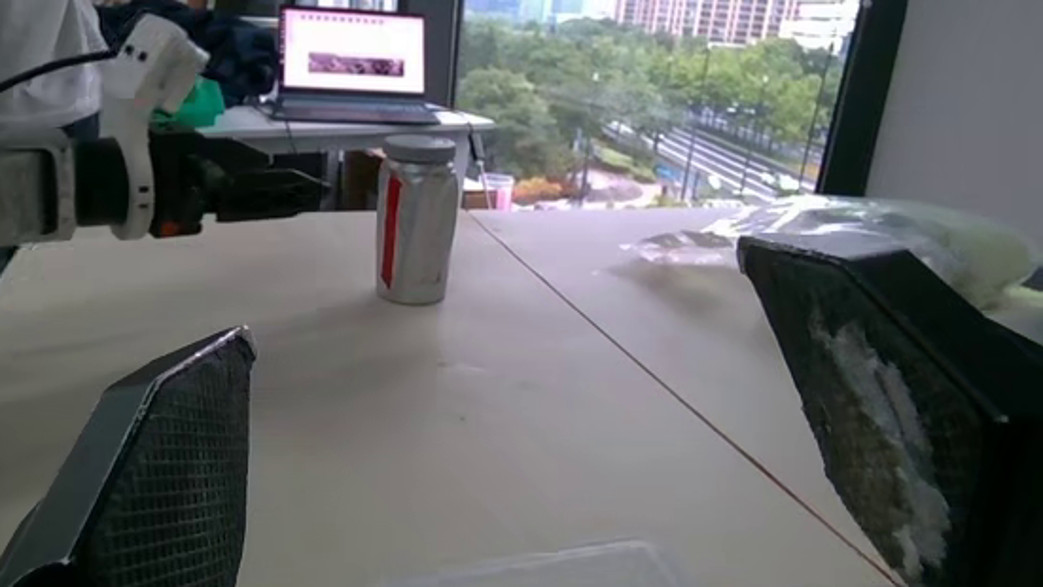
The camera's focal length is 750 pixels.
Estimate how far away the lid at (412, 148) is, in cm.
50.4
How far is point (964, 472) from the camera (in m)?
0.06
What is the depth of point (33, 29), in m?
0.87
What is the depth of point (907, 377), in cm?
6.8
